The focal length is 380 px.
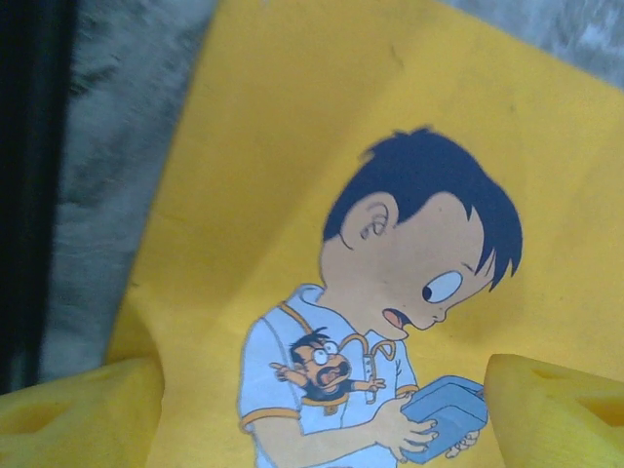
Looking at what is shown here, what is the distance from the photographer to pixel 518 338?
0.117 meters

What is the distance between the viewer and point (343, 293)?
0.350ft

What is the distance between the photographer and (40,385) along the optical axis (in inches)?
2.97

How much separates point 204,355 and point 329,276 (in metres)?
0.040

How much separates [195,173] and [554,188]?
0.333 feet

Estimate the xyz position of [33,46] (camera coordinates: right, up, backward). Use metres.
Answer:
(-0.064, 0.042, -0.085)

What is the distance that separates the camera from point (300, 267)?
4.12 inches

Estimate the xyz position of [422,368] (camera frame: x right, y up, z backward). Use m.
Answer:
(0.031, -0.039, -0.113)

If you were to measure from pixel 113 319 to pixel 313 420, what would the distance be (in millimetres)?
63

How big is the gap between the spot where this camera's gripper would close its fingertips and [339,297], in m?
0.023

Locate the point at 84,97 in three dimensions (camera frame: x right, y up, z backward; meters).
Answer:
(-0.057, 0.034, -0.093)

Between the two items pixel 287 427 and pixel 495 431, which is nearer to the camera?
pixel 495 431

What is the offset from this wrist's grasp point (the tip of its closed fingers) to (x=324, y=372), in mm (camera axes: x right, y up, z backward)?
(1, -4, -16)

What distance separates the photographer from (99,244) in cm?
10.0

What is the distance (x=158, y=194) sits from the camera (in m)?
0.099

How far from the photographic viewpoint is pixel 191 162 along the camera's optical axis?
0.323ft

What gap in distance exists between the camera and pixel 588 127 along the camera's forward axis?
4.28 inches

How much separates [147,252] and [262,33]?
0.063 metres

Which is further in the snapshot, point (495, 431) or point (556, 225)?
point (556, 225)

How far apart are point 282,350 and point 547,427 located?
6.4cm

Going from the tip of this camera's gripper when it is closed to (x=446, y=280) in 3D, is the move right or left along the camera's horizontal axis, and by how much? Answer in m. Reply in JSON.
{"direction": "right", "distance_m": 0.036}

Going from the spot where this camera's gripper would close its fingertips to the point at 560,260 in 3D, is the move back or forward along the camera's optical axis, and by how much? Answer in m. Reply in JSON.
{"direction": "forward", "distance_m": 0.022}

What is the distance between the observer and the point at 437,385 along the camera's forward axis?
0.374ft

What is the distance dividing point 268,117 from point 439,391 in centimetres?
9.3
